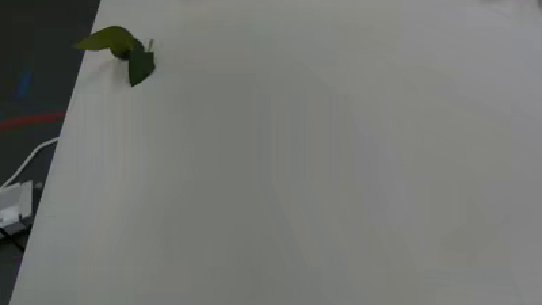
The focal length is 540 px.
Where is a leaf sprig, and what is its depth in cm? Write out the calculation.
Pixel: (140, 61)
Endpoints: (95, 32), (152, 71)
Span in pixels = sqrt((152 - 95)^2 + (71 - 32)^2) = 69 px
Physical span ≈ 7.7 cm
Distance = focal length * physical span / span in pixels = 540 * 7.7 / 69 = 60.3 cm
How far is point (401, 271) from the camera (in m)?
0.431
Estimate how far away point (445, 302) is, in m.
0.409
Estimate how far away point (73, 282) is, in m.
0.484
